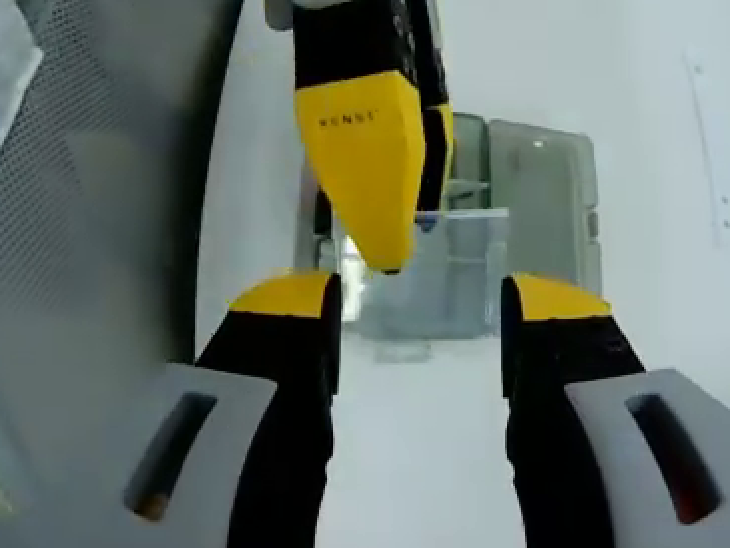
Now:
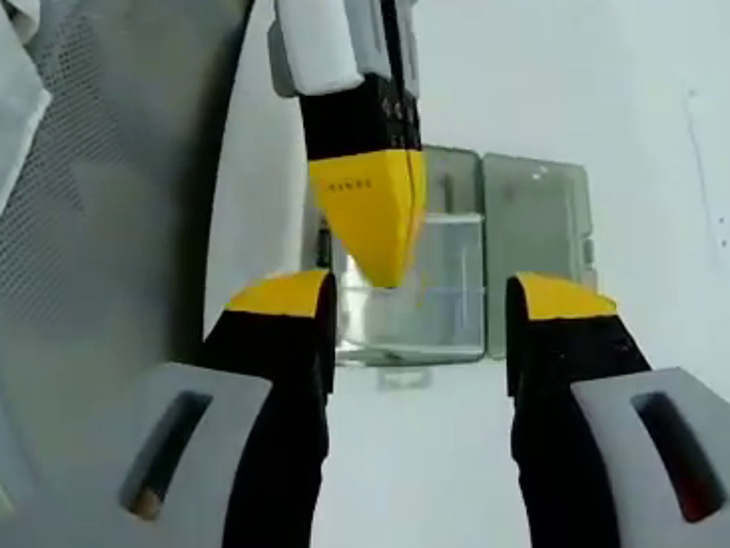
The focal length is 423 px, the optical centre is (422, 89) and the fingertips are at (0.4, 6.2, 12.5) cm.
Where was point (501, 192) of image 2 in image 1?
[506, 159]
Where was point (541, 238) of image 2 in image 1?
[546, 208]
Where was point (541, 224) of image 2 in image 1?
[546, 194]
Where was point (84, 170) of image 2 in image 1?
[77, 136]
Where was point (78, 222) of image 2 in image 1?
[70, 189]
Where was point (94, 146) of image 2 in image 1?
[88, 111]
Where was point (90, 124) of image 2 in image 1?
[84, 87]
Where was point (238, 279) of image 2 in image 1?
[239, 269]
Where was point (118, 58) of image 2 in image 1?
[114, 20]
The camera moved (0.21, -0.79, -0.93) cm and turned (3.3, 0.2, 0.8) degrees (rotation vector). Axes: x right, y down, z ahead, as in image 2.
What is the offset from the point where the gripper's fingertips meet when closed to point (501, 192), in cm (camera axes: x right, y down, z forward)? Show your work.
Same point in image 1: (506, 159)
Lens distortion: small
With the camera's turn undone = (506, 159) rotated by (-3.3, -0.2, -0.8) degrees = (507, 183)
Disparity in y = 183 - 192 = -9 px, too small to triangulate
Depth by eye ≈ 33.1 cm
Right of the camera ≈ 6.4 cm
Down from the camera ≈ 8.3 cm
From the fingertips = (right, down, depth) - fingertips = (6.4, 8.3, 33.1) - (0.4, 6.2, 12.5) = (6.0, 2.1, 20.6) cm
Is that point where the fingertips would close? no
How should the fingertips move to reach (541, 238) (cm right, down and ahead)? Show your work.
Same point in image 1: (546, 208)
Lens distortion: small
With the camera's turn undone = (546, 208) rotated by (-3.3, -0.2, -0.8) degrees = (548, 233)
Disparity in x = 548 - 541 = 7 px, too small to triangulate
Depth by eye ≈ 32.7 cm
Right of the camera ≈ 9.9 cm
Down from the camera ≈ 12.4 cm
From the fingertips = (right, down, depth) - fingertips = (9.9, 12.4, 32.7) - (0.4, 6.2, 12.5) = (9.5, 6.2, 20.2) cm
Is that point where the fingertips would close? no
